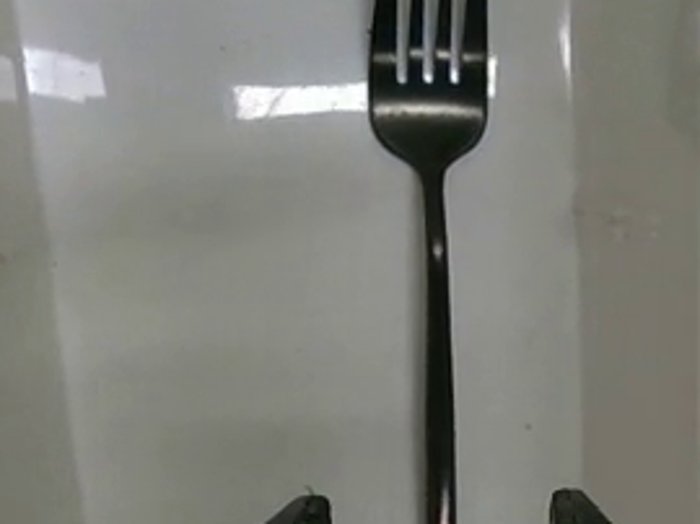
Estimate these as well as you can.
Prompt: Please report the distance between the lens and the spot at pixel [154, 278].
Response: 23.8 centimetres

Prompt: What distance is the spot at pixel [491, 514] from the camera at?
Response: 24.7 centimetres

Prompt: How far is the spot at pixel [73, 367] from where the picture was taken?
Response: 23.9 centimetres

Prompt: Need depth of the spot at pixel [579, 66] from the camera.
Response: 23.3 centimetres

Prompt: How far would I have to move to get from the spot at pixel [232, 478] to the spot at pixel [154, 278] in a straight line?
Response: 5.0 centimetres

Prompt: distance from the spot at pixel [423, 465] to the spot at pixel [491, 514]?
Response: 2.2 centimetres

Prompt: Depth estimate for the spot at pixel [232, 478], please.
Response: 24.3 centimetres

